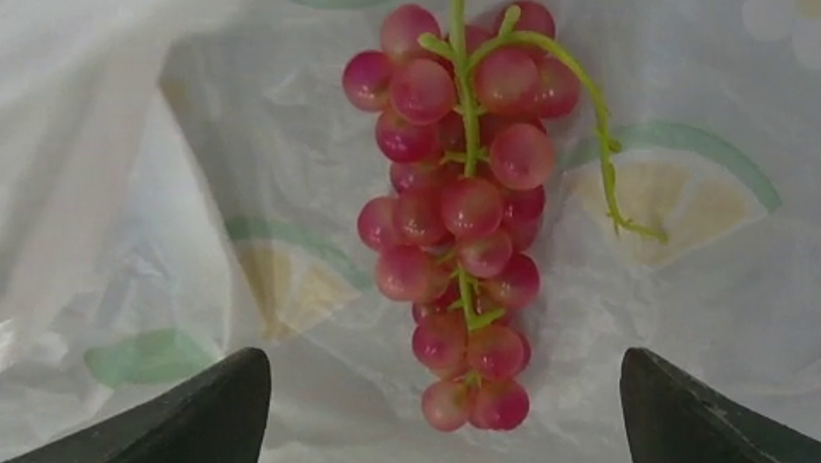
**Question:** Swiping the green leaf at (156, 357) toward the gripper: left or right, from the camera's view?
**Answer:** right

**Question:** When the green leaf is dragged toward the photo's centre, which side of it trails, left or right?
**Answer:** left

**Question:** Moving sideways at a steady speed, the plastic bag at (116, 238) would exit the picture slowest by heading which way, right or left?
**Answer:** right

